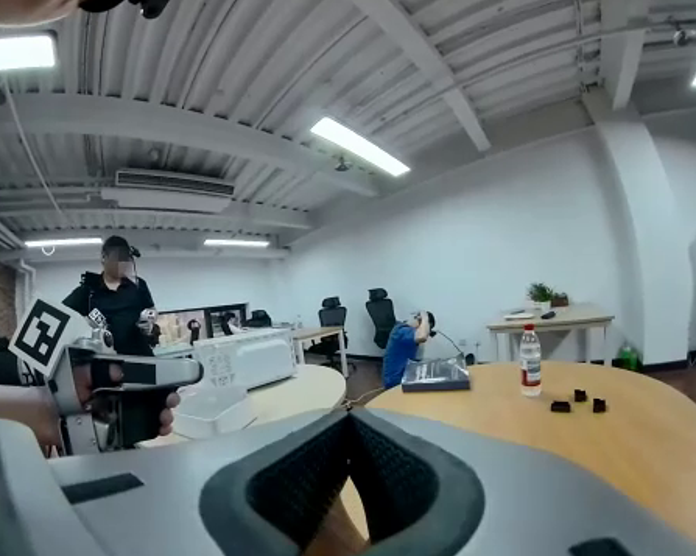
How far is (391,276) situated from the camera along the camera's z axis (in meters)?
3.567

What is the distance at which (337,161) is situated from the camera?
2.938 metres

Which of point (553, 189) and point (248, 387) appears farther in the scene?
point (553, 189)

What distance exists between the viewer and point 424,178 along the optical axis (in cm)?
305.9

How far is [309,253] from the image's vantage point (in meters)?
4.897

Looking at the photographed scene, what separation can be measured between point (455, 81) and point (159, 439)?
2.771m

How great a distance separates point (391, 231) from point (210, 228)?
3.725 meters

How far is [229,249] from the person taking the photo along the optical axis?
474.9cm

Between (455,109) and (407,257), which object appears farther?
(407,257)

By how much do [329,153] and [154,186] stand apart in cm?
212.2

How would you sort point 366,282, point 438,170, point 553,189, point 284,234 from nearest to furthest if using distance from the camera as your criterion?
point 553,189, point 438,170, point 366,282, point 284,234

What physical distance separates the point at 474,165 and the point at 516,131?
2.172 feet

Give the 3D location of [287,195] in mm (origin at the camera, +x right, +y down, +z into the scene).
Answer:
(-1020, -1396, 3829)

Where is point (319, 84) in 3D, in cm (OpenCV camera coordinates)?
(-25.0, -171.2, 177.5)

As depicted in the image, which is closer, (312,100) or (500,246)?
(312,100)

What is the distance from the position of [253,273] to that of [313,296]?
5.858ft

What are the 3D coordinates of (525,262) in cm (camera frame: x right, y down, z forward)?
(201.0, -20.0, 230.5)

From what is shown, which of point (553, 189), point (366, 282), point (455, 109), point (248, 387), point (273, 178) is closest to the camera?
point (248, 387)

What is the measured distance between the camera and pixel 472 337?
2.738m

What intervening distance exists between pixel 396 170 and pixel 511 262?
1673mm

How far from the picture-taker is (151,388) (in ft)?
0.559

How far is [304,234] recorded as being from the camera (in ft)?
16.347

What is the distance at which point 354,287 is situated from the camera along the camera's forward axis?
409.4cm
